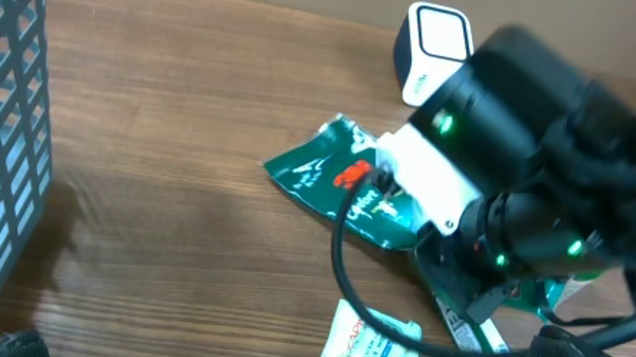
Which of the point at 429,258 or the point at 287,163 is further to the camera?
the point at 287,163

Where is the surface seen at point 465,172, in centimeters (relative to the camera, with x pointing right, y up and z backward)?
(7.7, 0.3, -25.1)

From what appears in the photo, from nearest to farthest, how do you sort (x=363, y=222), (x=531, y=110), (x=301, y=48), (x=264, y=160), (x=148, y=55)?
(x=531, y=110) < (x=363, y=222) < (x=264, y=160) < (x=148, y=55) < (x=301, y=48)

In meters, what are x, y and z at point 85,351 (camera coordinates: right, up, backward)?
(-0.163, -0.122, -0.315)

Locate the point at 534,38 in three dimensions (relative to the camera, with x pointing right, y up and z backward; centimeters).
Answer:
(10.2, 6.6, -22.7)

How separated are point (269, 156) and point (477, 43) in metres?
0.462

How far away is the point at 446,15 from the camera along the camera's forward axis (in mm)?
629

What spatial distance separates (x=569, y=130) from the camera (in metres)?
0.212

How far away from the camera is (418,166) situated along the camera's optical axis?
284mm

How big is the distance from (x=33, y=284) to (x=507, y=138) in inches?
13.27

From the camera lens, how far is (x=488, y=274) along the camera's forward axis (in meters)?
0.297

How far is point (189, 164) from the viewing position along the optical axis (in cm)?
45.5

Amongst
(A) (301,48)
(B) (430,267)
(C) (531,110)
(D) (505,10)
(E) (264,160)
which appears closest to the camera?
(C) (531,110)

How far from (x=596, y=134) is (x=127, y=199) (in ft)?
1.167

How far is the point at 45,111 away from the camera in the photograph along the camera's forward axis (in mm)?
304

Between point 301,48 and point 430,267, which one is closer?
point 430,267

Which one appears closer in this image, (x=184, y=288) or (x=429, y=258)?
(x=429, y=258)

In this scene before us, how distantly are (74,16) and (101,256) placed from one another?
0.358 meters

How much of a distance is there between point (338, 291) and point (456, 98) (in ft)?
0.741

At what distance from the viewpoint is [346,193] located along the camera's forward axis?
0.453 m

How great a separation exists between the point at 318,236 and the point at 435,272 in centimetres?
15.1

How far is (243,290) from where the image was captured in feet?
1.247

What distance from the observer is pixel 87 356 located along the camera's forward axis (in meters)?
0.313
